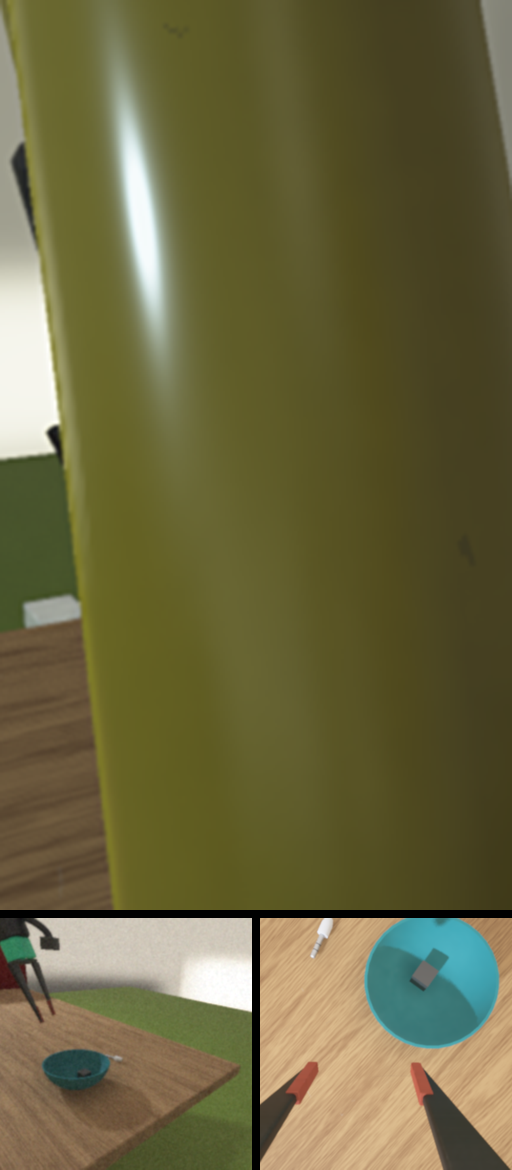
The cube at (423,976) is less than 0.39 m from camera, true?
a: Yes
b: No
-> a
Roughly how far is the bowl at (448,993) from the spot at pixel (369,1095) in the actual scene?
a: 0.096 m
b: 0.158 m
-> b
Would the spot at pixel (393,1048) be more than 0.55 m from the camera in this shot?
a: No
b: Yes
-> a
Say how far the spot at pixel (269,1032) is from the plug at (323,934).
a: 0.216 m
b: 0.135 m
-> b
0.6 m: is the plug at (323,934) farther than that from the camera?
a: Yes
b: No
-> b
